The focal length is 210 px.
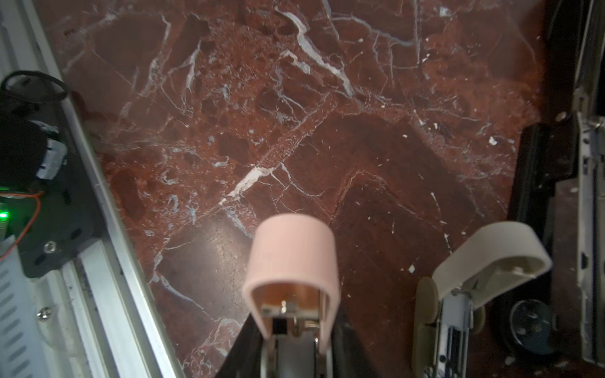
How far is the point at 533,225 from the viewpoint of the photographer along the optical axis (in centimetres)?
14.2

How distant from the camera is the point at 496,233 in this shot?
0.100 m

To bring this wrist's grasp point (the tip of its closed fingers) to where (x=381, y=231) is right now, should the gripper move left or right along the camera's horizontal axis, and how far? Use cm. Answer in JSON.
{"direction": "right", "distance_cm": 6.7}

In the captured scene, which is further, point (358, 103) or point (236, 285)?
point (358, 103)

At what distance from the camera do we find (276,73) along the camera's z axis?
0.673 feet

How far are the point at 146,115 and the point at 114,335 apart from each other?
0.184 meters

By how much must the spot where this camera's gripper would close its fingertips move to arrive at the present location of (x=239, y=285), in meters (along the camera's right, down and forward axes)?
(-0.042, 0.019, 0.072)

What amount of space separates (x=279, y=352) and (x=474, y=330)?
0.431 ft

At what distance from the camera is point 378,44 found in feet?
0.652

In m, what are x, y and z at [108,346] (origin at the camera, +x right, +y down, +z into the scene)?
(-0.148, 0.116, 0.169)

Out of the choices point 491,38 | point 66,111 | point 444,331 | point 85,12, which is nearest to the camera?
point 444,331

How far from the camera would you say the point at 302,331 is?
0.072m

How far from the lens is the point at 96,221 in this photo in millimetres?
186

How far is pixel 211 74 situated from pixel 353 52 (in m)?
0.141

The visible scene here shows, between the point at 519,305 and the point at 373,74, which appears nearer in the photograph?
the point at 519,305

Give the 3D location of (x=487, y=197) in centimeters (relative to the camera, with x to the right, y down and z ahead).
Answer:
(14.5, 0.5, 15.9)

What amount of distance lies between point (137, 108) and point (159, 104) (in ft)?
0.079

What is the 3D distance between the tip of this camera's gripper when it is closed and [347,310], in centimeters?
7.7

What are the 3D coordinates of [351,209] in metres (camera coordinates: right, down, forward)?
(0.045, 0.014, 0.169)

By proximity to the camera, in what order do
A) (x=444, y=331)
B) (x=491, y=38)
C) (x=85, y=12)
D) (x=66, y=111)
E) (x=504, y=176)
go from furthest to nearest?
(x=85, y=12) → (x=66, y=111) → (x=491, y=38) → (x=504, y=176) → (x=444, y=331)

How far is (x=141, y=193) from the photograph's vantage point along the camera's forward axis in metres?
0.194

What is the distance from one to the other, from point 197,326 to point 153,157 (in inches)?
5.71

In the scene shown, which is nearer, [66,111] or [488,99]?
[488,99]

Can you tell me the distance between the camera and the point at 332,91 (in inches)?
7.61

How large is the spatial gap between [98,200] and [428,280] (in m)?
0.281

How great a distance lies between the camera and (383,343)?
14.7 cm

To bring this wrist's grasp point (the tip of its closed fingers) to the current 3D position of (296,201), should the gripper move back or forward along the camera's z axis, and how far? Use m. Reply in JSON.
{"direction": "forward", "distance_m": 0.081}
